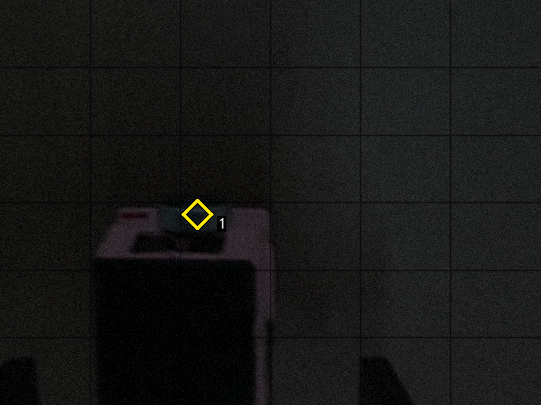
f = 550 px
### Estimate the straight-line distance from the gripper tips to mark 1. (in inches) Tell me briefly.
My estimate: 2.0 in.

